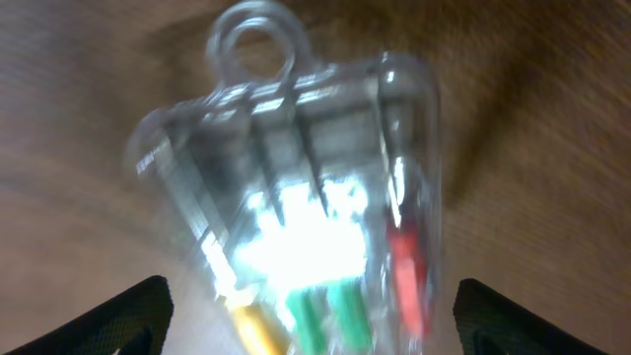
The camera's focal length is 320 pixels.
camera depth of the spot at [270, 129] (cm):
9
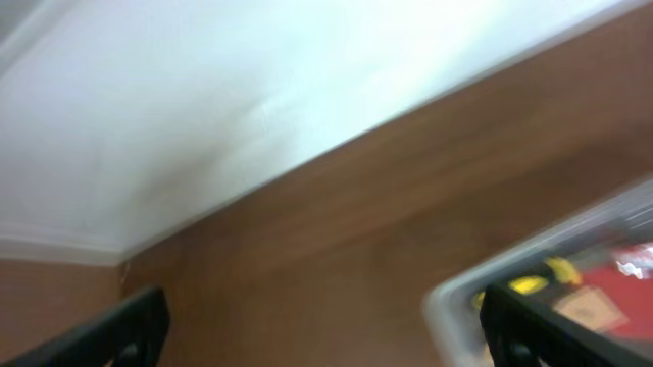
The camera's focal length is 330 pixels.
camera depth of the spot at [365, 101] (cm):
47
